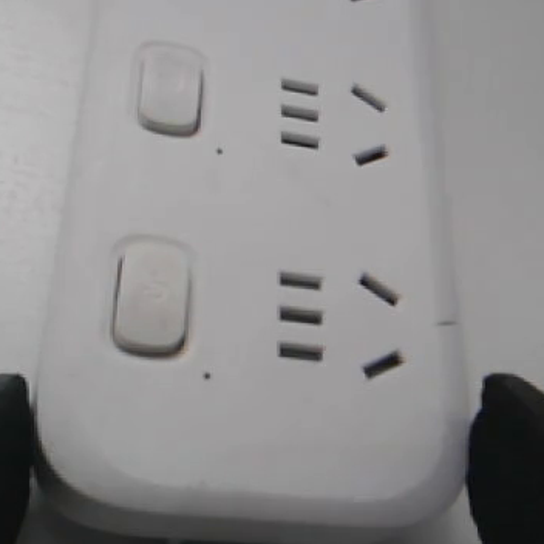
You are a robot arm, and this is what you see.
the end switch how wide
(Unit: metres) 0.012
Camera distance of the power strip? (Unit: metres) 0.116
